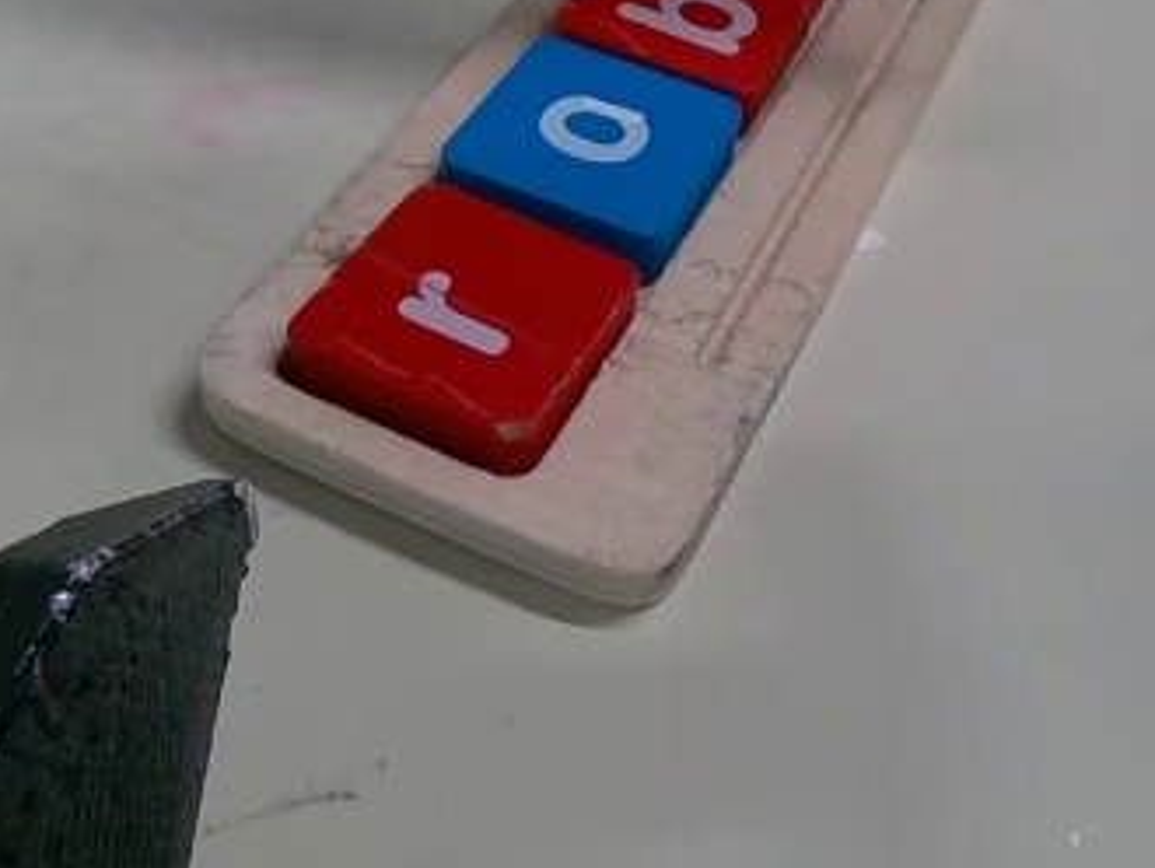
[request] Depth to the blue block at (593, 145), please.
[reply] Approx. 7.1 inches
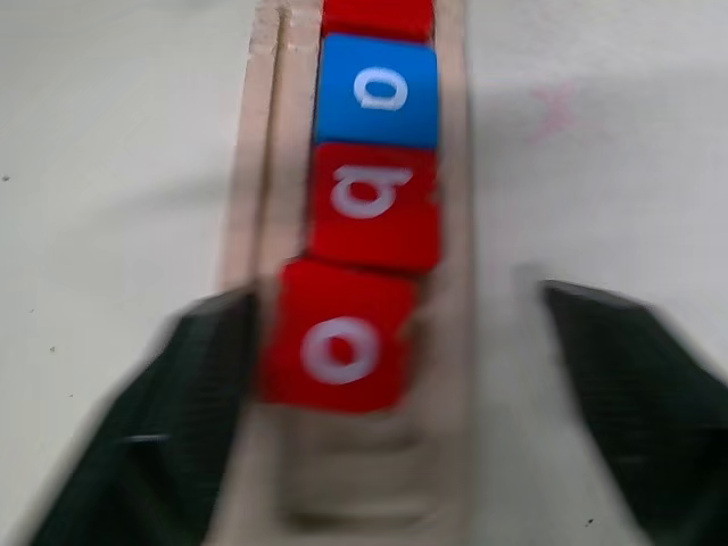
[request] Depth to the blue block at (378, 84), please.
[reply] Approx. 4.5 inches
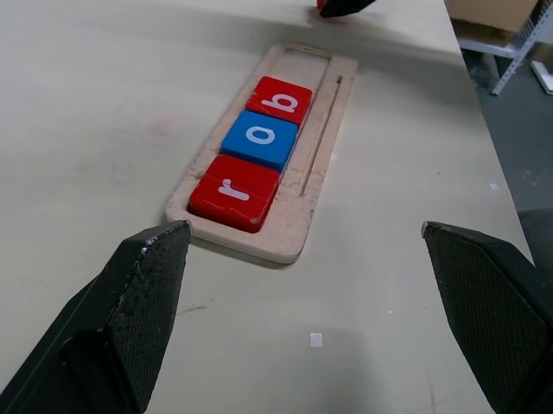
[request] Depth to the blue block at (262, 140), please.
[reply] Approx. 6.8 inches
